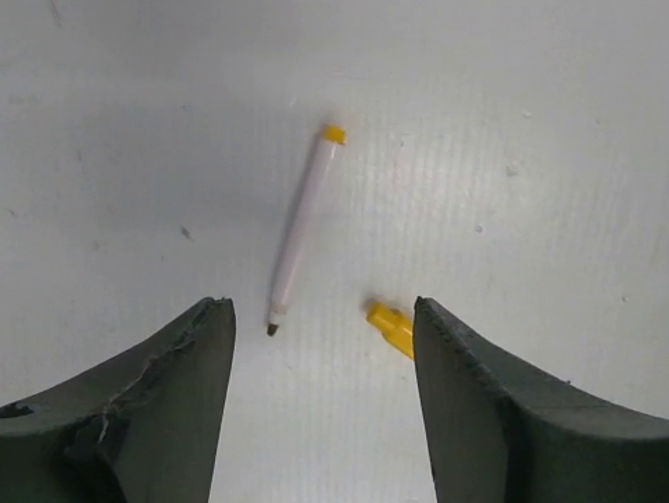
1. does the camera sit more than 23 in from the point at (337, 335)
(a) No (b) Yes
(a)
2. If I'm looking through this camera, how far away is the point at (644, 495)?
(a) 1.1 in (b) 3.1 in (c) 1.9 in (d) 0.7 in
(c)
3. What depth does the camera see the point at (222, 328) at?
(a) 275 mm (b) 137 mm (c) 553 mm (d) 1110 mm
(b)
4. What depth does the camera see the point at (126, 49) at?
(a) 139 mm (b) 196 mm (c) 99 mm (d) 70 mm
(b)
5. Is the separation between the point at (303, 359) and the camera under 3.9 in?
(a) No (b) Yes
(a)
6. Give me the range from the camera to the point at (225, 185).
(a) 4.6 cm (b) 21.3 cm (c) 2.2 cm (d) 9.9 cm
(b)
